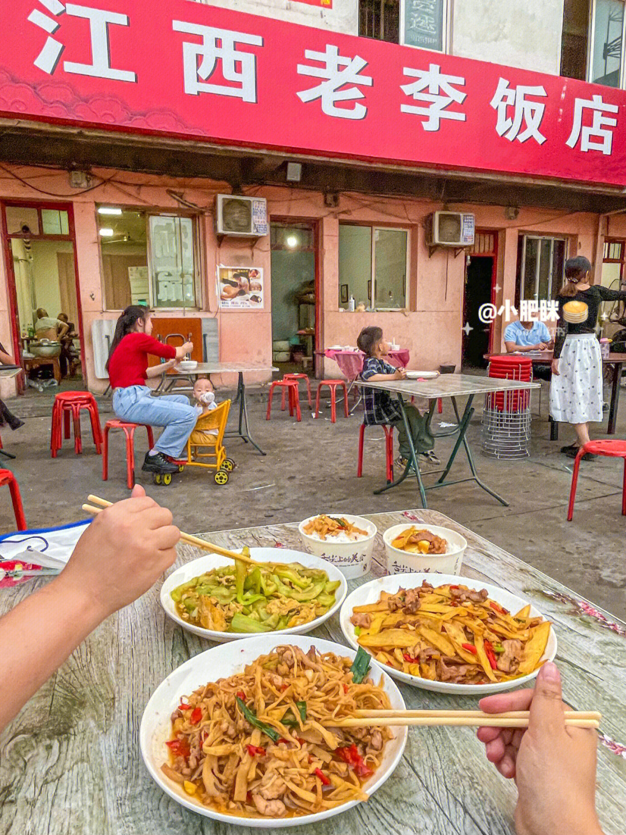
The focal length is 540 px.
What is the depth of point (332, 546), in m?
1.55
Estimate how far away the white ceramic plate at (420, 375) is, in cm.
478.1
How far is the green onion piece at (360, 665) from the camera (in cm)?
99.7
